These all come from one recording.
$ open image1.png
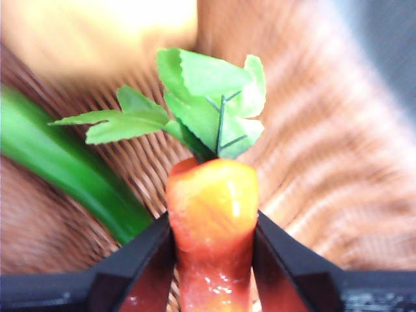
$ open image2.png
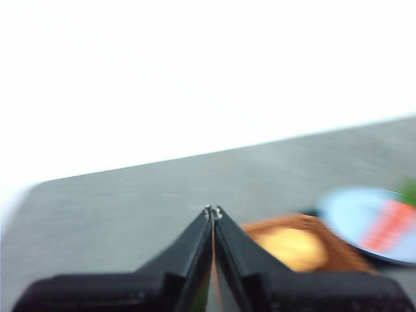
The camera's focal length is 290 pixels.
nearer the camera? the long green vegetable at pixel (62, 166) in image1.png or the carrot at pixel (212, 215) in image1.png The carrot
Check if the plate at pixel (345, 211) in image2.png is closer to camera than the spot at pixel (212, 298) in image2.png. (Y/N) N
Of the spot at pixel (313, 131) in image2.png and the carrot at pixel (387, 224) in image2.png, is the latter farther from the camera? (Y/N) N
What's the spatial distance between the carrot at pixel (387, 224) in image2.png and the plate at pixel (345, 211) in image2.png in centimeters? 7.3 centimeters
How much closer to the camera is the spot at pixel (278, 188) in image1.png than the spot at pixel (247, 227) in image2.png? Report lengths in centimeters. 28.1 centimeters
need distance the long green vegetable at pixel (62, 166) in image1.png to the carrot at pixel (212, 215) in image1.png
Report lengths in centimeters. 10.0 centimeters
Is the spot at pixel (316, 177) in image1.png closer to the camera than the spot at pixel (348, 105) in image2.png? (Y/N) Y
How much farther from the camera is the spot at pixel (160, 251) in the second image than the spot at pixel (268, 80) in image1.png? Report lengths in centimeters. 35.8 centimeters
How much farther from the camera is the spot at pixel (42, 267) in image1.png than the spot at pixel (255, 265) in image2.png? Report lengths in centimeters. 7.0 centimeters
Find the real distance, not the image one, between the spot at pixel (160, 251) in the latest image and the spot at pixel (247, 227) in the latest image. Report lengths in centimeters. 16.5 centimeters
